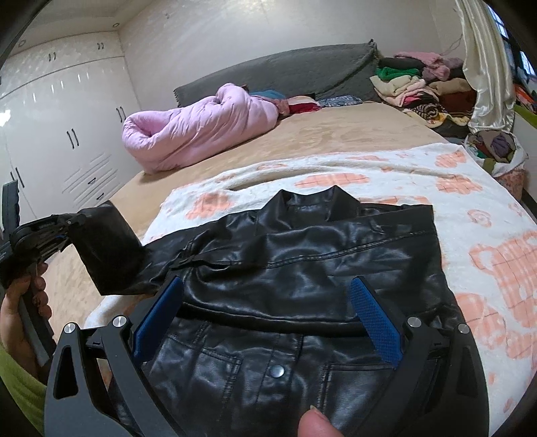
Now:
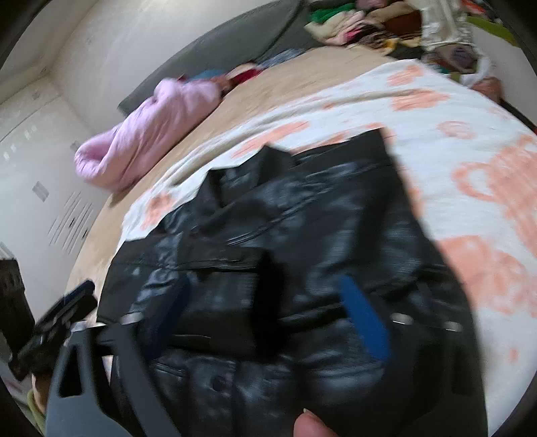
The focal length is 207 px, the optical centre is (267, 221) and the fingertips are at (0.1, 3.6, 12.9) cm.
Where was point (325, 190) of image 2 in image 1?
[387, 239]
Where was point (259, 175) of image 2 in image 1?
[331, 212]
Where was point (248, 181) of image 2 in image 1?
[317, 212]
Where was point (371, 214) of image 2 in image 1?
[417, 264]
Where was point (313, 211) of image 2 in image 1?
[376, 251]
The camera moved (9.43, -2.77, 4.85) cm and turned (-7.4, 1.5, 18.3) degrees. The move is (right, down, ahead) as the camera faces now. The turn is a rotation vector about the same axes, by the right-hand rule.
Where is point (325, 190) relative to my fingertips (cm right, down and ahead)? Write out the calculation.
Match in image 1: (387, 239)
Lens distortion: too large to triangulate
Estimated depth ≈ 20.1 cm
Right of the camera ≈ 5.8 cm
Down from the camera ≈ -3.1 cm
Offset = (right, down, depth) − fingertips = (5.8, -3.1, 20.1) − (0.1, 3.6, 12.9) = (5.7, -6.7, 7.2) cm
Would closing now pinch that exact spot? no
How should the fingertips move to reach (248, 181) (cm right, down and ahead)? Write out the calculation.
Match in image 1: (317, 212)
Lens distortion: small
With the camera's turn undone = (317, 212) rotated by (7.4, -1.5, -18.3) degrees = (303, 171)
Shift in x = 303 − 248 = 55 px
Pixels from centre = 303 − 267 = 36 px
Depth = (focal length × move right − pixels from centre × move ahead) / shift = (207 × 9.43 − 36 × 4.85) / 55 = (1952.01 − 174.6) / 55 = 1777.41 / 55 = 32.3 cm
Right of the camera ≈ -2.9 cm
Down from the camera ≈ -6.4 cm
Offset = (right, down, depth) − fingertips = (-2.9, -6.4, 32.3) − (0.1, 3.6, 12.9) = (-3.0, -10.0, 19.4) cm
Would closing now pinch that exact spot? no
